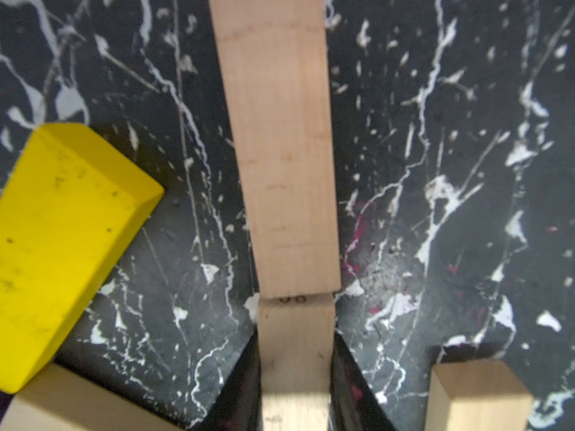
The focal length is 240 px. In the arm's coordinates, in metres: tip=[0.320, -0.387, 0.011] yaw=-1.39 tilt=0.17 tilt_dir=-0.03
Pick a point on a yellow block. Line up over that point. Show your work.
Yellow block: pixel (46, 254)
Where the gripper would land: (299, 347)
Offset right in the picture ≈ -0.072 m
Offset up in the picture ≈ 0.046 m
Picture right, in the arm's axes = (cos(yaw), sin(yaw)) = (cos(-1.39), sin(-1.39)) = (0.180, -0.984)
Picture up, in the arm's axes = (-sin(yaw), cos(yaw)) = (0.984, 0.180)
Move = offset right × picture right + offset up × picture up = -0.072 × (0.180, -0.984) + 0.046 × (0.984, 0.180) = (0.032, 0.079) m
Target = tip + move = (0.320, -0.387) + (0.032, 0.079) = (0.352, -0.308) m
Length of the move = √(0.032² + 0.079²) = 0.085 m
Already lined up (within 0.02 m)? 0.085 ≥ 0.02, so no
